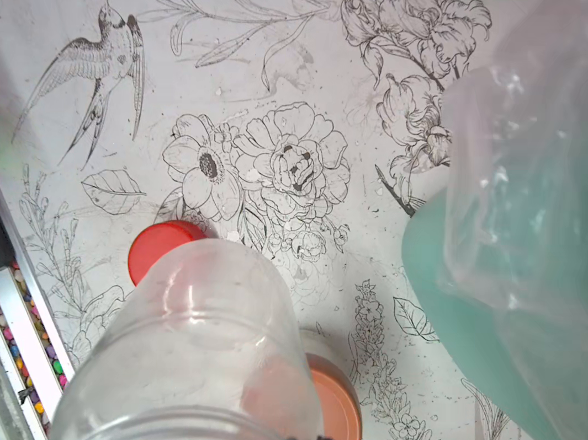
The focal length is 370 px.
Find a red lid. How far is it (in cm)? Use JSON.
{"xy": [170, 234], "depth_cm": 32.2}
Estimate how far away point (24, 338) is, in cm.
34.9
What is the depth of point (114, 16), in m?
0.35
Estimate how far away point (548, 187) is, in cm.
11.0
